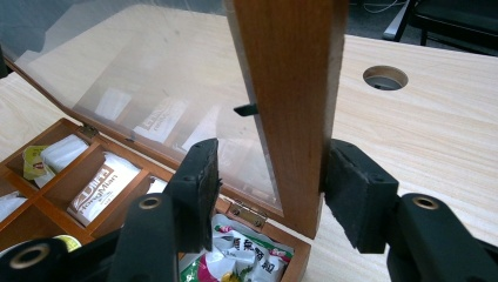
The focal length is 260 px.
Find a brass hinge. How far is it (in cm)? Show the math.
Position in the image: (253, 216)
Edges: (231, 206), (264, 222)
Span in pixels = √((264 - 231)² + (222 - 206)²) = 37 px
Real span ≈ 2.4 cm
Distance from the camera = focal length · real span / span in pixels = 260 · 2.4 / 37 = 16.9 cm
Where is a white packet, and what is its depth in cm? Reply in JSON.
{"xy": [116, 173], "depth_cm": 21.6}
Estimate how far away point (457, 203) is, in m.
0.201
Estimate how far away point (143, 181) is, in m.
0.191
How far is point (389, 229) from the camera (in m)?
0.072
